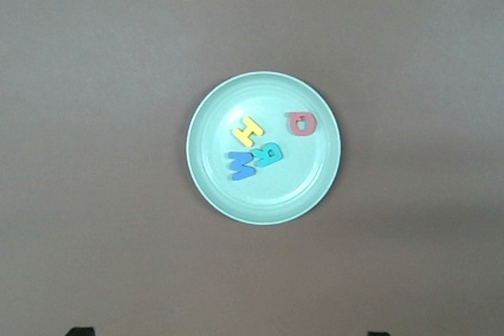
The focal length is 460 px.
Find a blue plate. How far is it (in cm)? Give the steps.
Location: (263, 143)
Endpoints: (187, 148), (340, 148)
Size in the image = 340 - 187 = 153 px
Actual size: about 19.9 cm
Depth = focal length * actual size / size in the image = 460 * 19.9 / 153 = 59.8 cm
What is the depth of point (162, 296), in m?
0.660
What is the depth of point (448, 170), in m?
0.620
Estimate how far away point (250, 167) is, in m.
0.617
